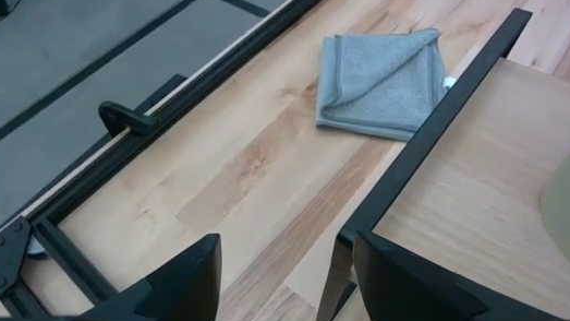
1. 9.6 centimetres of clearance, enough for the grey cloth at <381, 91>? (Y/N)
N
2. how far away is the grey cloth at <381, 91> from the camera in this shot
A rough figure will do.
17 inches
